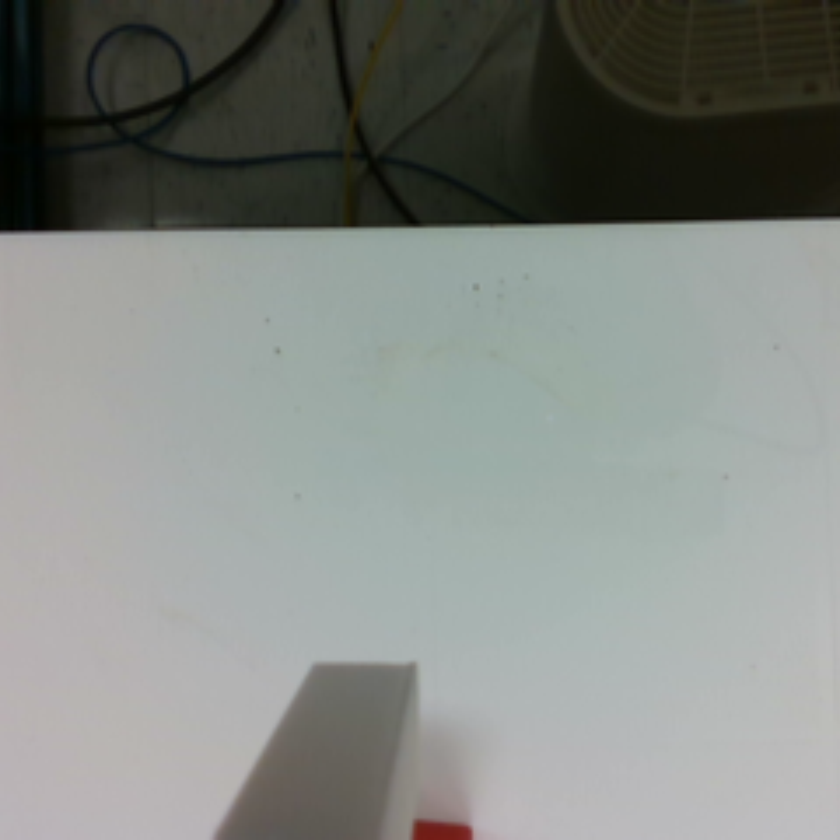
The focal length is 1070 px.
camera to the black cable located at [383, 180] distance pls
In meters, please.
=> 1.233 meters.
